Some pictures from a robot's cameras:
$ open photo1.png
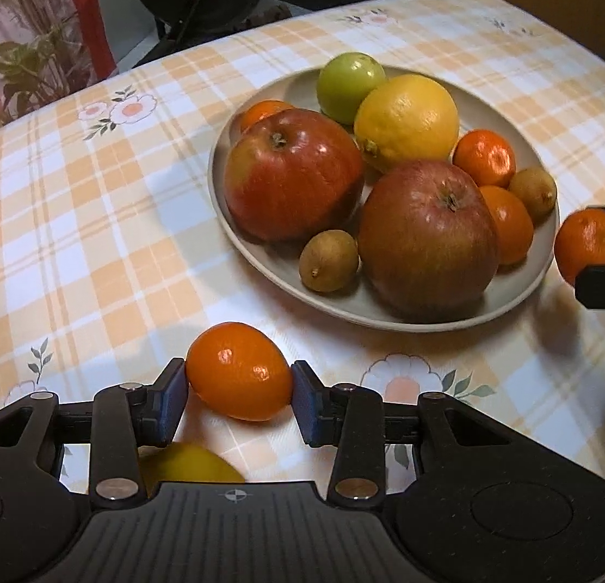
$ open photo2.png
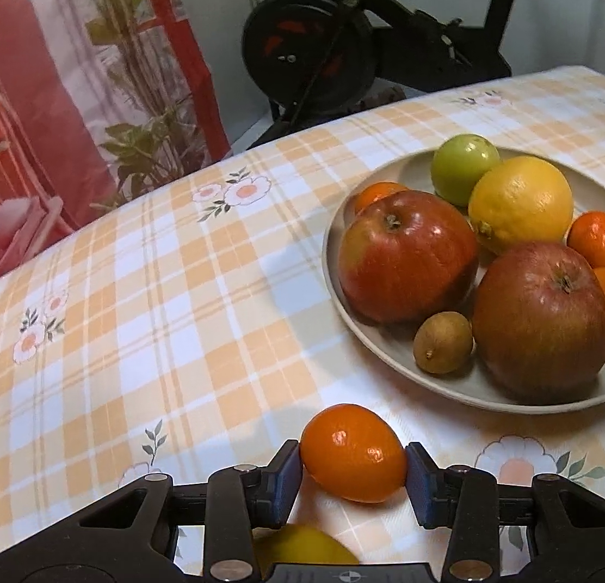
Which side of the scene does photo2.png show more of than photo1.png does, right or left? left
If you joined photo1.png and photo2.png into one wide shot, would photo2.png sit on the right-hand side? no
